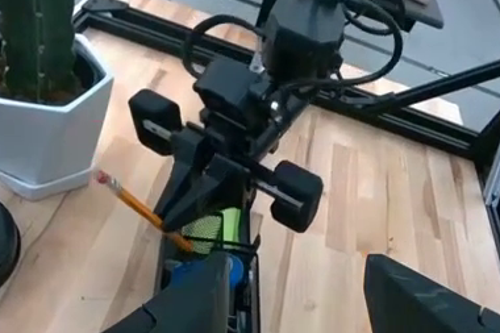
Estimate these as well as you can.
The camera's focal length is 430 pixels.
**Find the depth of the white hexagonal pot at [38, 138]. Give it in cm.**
40.7

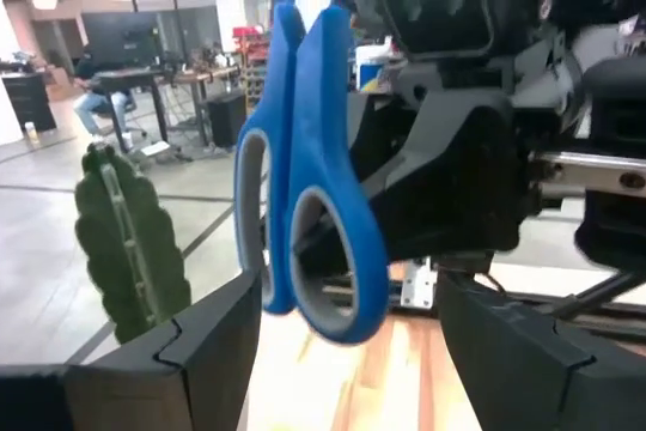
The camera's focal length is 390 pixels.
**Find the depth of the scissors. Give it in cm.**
10.5

